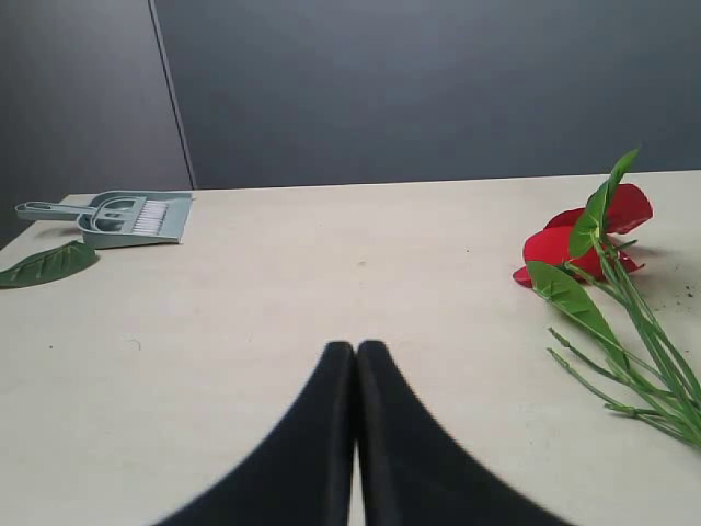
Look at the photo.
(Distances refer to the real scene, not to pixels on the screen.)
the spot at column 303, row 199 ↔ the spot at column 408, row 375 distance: 326mm.
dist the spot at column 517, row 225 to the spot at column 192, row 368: 358mm.
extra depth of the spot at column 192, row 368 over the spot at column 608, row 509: 114mm.
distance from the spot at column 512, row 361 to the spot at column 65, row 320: 369mm.
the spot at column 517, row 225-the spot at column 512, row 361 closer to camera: The spot at column 512, row 361.
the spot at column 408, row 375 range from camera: 384mm.
